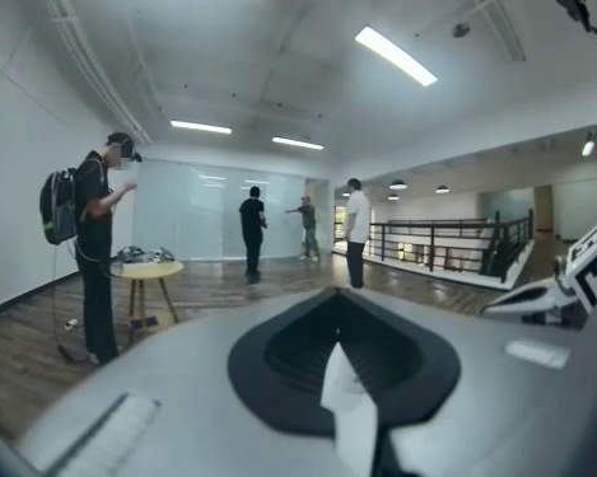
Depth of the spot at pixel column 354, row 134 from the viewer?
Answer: 3.97m
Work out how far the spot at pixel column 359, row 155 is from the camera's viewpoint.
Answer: 4.48m
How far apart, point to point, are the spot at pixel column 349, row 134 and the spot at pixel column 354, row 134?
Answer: 0.12m
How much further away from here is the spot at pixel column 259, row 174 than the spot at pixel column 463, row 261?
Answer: 1.42m
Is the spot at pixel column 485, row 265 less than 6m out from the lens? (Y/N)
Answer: Y
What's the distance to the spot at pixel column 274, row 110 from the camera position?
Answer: 3.35m
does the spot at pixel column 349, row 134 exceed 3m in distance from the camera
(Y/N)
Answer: Y
